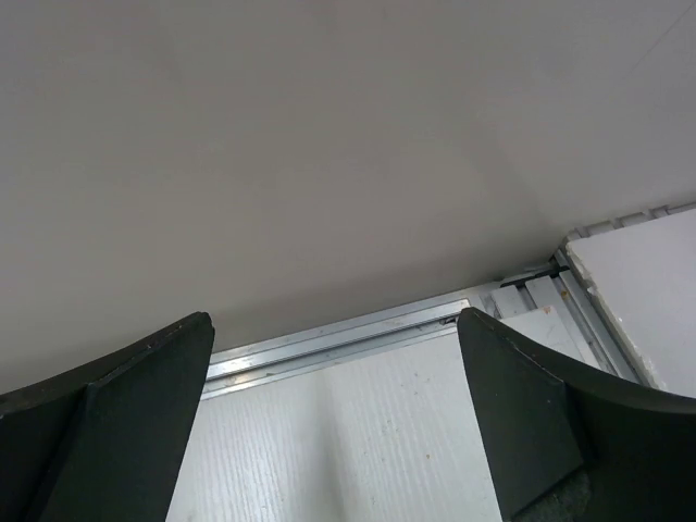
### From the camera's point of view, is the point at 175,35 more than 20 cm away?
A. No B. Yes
A

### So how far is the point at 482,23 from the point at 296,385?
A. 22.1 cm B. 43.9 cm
A

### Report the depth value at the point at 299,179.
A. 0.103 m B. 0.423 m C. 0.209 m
C

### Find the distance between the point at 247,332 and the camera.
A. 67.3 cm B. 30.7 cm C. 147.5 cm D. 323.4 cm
B

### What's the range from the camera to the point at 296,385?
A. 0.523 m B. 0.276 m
B

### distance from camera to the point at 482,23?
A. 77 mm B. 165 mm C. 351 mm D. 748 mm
B

